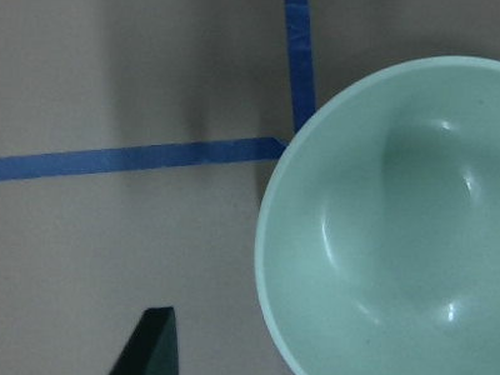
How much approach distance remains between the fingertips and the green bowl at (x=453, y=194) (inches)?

About 3.5 in along the axis.

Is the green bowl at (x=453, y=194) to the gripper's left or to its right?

Going by the photo, right.

